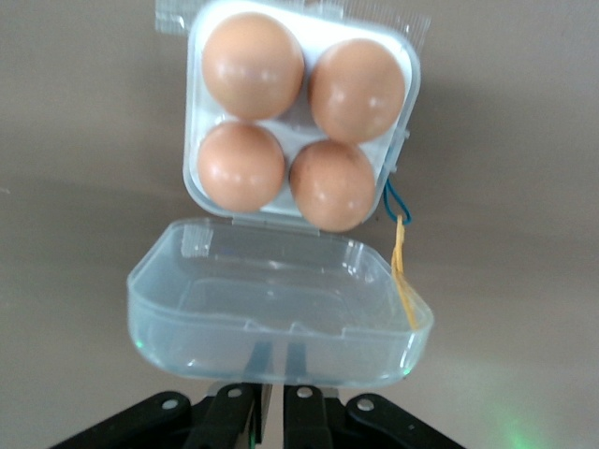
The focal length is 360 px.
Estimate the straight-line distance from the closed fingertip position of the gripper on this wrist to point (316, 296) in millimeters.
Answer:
45

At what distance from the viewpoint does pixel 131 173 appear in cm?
21.0

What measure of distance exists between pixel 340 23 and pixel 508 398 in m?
0.39

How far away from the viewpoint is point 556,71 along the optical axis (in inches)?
7.77

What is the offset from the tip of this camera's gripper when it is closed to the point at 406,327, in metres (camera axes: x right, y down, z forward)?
(0.059, -0.016, 0.005)

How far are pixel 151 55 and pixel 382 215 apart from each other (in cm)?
16.0

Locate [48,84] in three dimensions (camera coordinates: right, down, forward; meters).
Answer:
(-0.128, -0.072, 0.181)

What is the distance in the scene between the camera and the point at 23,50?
0.17m

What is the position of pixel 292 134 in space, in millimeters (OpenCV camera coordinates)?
(-5, -46, 176)

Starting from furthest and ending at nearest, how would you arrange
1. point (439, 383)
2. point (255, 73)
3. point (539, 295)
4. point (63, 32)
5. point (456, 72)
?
1. point (439, 383)
2. point (539, 295)
3. point (456, 72)
4. point (63, 32)
5. point (255, 73)

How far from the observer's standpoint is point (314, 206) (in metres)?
0.18

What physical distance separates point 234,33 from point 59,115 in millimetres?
111

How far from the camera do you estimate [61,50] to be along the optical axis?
0.17m

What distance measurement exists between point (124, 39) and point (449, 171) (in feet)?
0.63

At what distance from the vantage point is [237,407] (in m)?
0.11

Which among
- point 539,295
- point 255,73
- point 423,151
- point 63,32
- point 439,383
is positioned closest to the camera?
point 255,73

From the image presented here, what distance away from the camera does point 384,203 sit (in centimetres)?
23.1

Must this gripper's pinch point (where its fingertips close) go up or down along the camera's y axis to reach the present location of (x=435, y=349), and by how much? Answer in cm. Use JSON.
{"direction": "down", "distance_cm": 4.5}

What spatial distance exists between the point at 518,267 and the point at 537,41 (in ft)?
0.52

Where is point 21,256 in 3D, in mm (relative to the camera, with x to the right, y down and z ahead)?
(-183, 18, 234)

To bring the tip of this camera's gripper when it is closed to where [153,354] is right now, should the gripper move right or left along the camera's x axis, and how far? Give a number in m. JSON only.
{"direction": "left", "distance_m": 0.040}

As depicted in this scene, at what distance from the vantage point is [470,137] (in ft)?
0.70

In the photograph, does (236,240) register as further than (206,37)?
Yes

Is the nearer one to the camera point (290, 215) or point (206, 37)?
point (206, 37)

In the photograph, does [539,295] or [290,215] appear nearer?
[290,215]

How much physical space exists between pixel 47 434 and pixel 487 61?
0.47 meters

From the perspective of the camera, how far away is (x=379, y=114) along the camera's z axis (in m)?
0.16
